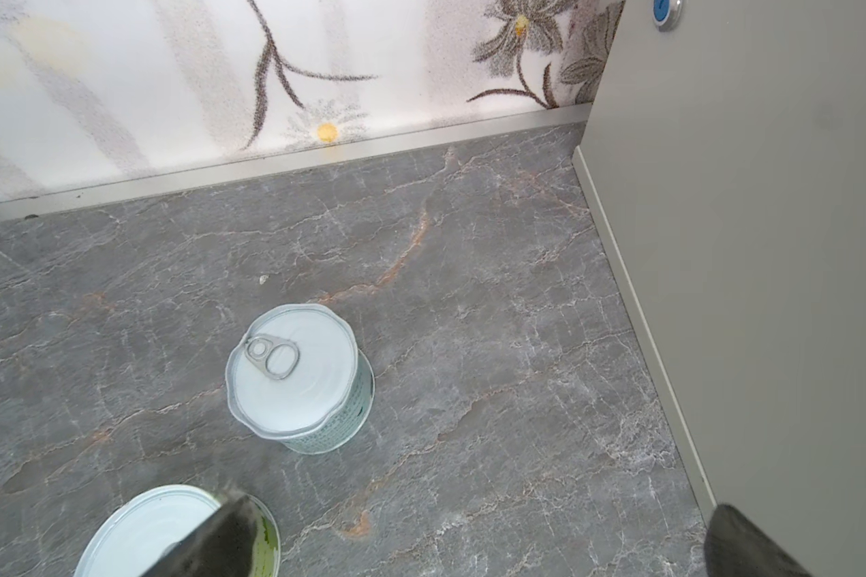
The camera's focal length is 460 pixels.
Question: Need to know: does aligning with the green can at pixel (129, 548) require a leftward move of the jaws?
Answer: Yep.

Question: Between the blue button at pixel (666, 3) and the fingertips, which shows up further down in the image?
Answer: The fingertips.

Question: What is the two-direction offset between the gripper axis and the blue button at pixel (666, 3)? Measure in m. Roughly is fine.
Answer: Right by 0.11 m, up by 0.09 m.

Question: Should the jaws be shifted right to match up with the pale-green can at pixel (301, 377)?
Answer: Nope.

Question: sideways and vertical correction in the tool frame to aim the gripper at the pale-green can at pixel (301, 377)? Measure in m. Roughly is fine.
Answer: Left by 0.10 m, down by 0.09 m.

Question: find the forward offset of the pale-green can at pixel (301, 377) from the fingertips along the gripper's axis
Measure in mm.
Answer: Approx. 149 mm.

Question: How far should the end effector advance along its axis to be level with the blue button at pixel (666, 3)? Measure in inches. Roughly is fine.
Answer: Approx. 8 in.

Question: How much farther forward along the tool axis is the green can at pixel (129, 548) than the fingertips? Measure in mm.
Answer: Approx. 81 mm.

